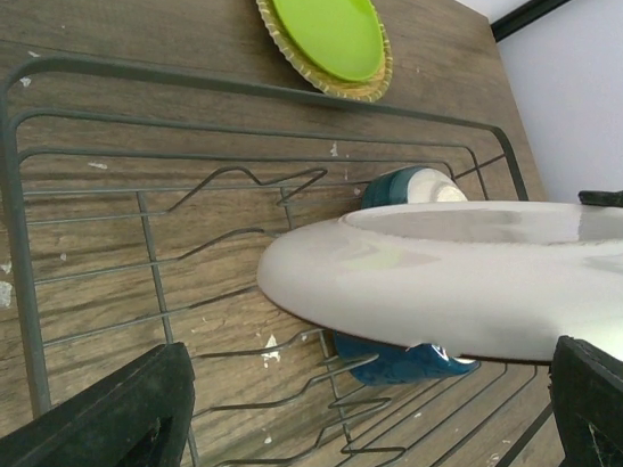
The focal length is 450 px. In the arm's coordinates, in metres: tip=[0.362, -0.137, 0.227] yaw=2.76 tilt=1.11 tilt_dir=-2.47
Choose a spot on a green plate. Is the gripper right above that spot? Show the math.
Green plate: pixel (322, 5)
Going straight down, the gripper lands at: (84, 400)
Error right in the picture ≈ 0.120 m
Error up in the picture ≈ 0.373 m
Picture right, in the arm's axes = (cos(yaw), sin(yaw)) = (cos(2.76), sin(2.76)) = (-0.928, 0.372)
Picture up, in the arm's axes = (-sin(yaw), cos(yaw)) = (-0.372, -0.928)
Move = error right × picture right + error up × picture up = 0.120 × (-0.928, 0.372) + 0.373 × (-0.372, -0.928) = (-0.250, -0.302) m
Goal = tip + move = (0.362, -0.137) + (-0.250, -0.302) = (0.112, -0.439) m
Distance to move = √((-0.250)² + (-0.302)²) = 0.392 m
Lined up (within 0.02 m)? 0.392 ≥ 0.02, so no
